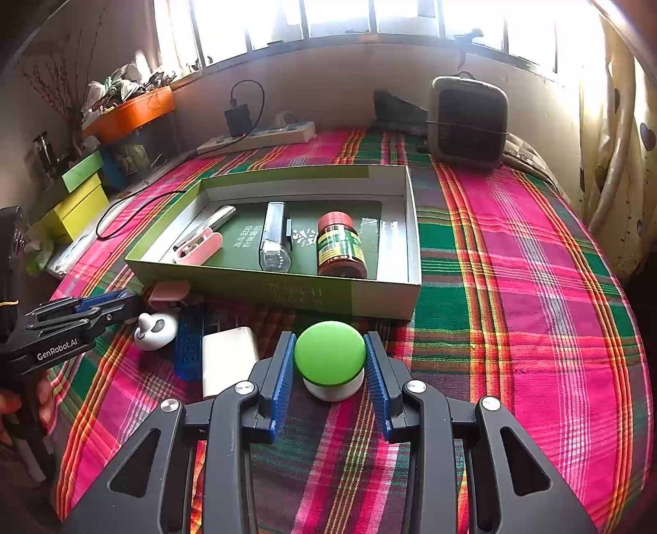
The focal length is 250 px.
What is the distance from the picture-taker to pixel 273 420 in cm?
6.8

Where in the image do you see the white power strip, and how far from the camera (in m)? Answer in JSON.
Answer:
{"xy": [258, 137], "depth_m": 0.423}

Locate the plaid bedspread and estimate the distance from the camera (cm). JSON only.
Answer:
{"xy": [513, 267], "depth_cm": 16.9}

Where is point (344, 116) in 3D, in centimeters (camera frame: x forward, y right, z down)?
(46.2, 3.7, -33.9)

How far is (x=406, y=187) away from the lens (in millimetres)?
209

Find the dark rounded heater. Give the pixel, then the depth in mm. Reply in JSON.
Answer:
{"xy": [468, 119], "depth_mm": 248}

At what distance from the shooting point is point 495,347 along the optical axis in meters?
0.13

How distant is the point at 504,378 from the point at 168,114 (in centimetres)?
80.1

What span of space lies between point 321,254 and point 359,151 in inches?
10.89

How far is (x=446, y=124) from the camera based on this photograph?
0.26 m

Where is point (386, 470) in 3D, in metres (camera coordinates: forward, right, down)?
(0.093, 0.028, 0.094)

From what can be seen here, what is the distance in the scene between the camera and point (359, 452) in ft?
0.33

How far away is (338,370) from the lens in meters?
0.10

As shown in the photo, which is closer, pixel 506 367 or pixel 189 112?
pixel 506 367

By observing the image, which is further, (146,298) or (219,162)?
(219,162)

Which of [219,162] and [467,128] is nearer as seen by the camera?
[467,128]

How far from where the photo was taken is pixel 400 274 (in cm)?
17.6

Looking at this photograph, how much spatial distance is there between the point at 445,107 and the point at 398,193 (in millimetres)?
163

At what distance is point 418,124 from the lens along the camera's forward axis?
1.293ft

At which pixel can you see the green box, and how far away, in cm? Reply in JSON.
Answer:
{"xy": [287, 294], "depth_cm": 15.4}

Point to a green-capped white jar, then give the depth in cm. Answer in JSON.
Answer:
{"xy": [330, 358], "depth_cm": 10.9}

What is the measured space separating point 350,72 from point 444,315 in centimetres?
49.5
